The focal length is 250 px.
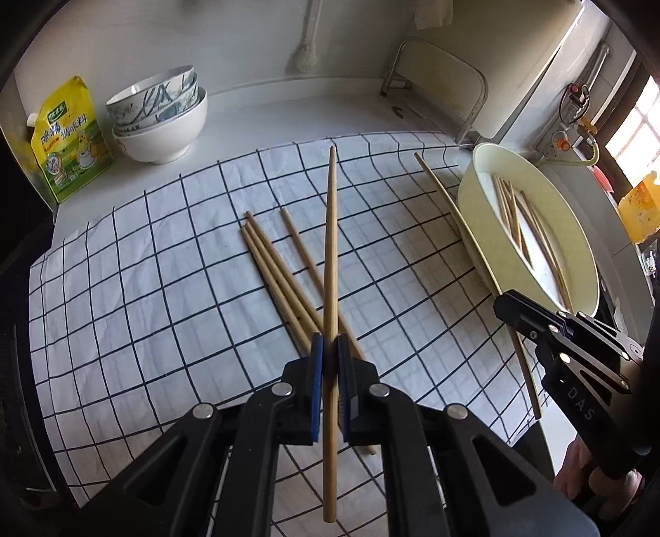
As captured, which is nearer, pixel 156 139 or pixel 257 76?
pixel 156 139

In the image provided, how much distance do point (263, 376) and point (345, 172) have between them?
0.247m

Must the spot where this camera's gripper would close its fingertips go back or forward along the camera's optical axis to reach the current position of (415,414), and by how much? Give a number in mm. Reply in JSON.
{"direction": "back", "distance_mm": 67}

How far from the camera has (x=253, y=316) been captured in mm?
205

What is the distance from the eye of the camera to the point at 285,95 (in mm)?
359

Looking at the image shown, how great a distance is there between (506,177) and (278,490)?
52.1 centimetres

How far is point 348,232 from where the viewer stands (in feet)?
0.850

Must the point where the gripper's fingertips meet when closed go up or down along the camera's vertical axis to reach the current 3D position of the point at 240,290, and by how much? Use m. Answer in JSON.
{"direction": "up", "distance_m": 0.023}

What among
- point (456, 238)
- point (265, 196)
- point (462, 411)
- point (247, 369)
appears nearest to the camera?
point (462, 411)

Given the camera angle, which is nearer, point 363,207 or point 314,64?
point 363,207

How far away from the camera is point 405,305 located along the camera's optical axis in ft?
0.769

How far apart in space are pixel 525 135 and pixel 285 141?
52.4 cm

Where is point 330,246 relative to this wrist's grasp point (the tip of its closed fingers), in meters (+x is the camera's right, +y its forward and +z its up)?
(0.001, 0.008, 0.052)

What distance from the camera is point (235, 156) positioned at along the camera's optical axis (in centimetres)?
25.1

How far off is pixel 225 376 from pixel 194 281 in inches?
3.50

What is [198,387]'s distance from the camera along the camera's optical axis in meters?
0.171

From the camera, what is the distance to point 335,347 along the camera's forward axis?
11.0cm

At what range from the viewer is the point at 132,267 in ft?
0.652

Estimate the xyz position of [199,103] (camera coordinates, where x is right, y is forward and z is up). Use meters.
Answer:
(-0.154, 0.217, 0.205)

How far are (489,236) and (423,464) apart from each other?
24.1cm

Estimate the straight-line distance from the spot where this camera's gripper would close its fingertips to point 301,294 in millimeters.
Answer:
91

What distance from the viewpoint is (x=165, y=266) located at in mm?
207

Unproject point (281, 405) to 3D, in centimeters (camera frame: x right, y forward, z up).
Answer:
(-1.5, 6.9, -3.9)

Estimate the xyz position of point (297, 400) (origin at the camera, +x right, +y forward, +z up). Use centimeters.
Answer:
(-1.0, 7.3, -3.9)

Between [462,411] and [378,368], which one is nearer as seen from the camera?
[462,411]

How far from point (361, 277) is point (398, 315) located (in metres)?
0.050

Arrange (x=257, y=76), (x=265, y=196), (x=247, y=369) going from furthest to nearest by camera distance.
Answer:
(x=257, y=76) → (x=265, y=196) → (x=247, y=369)
